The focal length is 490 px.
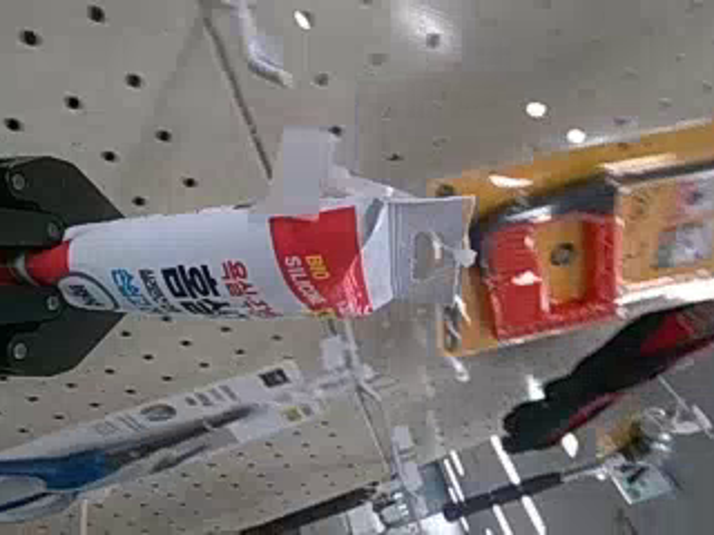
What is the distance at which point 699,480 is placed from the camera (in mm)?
2241

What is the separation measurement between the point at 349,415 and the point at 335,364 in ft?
0.71

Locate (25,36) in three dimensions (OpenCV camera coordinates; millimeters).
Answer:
(-136, -95, 190)

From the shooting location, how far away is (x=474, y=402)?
0.52 m

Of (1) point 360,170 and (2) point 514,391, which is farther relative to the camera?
(2) point 514,391

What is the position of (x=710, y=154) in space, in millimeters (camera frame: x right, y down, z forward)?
(170, -55, 242)

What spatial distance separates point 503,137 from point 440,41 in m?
0.08

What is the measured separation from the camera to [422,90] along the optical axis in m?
0.26

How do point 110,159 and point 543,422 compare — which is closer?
point 110,159

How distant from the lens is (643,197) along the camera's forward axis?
0.829ft

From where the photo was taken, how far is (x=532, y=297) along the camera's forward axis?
25.9 centimetres

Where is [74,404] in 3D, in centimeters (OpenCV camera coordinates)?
(-20.7, 10.1, 34.1)

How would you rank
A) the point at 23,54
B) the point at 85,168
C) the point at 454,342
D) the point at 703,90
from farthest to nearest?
1. the point at 703,90
2. the point at 454,342
3. the point at 85,168
4. the point at 23,54

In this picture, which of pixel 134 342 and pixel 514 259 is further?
pixel 134 342

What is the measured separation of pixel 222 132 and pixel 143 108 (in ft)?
0.12

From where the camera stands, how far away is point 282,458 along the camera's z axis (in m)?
0.48

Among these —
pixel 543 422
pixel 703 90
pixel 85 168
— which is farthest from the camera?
pixel 543 422

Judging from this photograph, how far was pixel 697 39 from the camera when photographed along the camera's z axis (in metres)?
0.29

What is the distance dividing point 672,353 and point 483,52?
285 millimetres

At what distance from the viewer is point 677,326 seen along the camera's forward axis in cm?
39.9

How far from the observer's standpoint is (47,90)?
0.670 ft

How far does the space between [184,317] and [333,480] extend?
33.3cm

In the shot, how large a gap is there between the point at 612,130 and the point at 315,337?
0.25 meters
